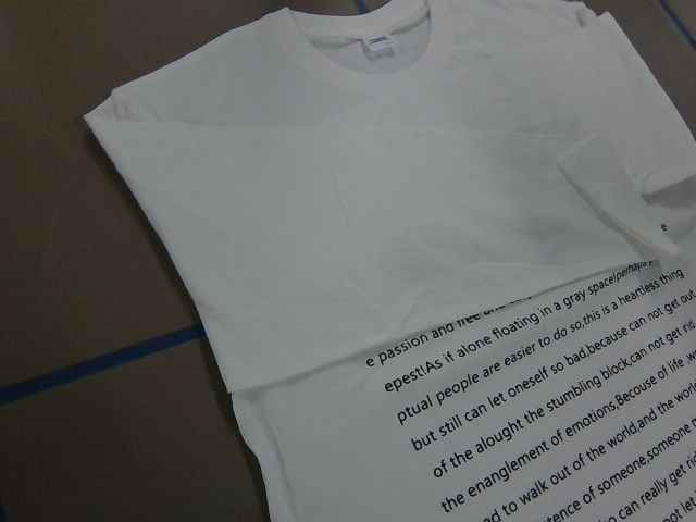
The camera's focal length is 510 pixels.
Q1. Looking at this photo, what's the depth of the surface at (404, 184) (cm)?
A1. 43.2 centimeters

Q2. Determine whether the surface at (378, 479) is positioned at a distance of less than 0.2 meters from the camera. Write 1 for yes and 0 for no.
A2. 0

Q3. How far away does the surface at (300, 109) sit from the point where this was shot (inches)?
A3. 17.3 inches

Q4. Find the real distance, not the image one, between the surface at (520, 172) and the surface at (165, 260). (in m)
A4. 0.318 meters

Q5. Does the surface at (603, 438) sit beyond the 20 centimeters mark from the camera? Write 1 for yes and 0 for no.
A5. 1

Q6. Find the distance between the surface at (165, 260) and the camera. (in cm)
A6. 36.5 centimeters

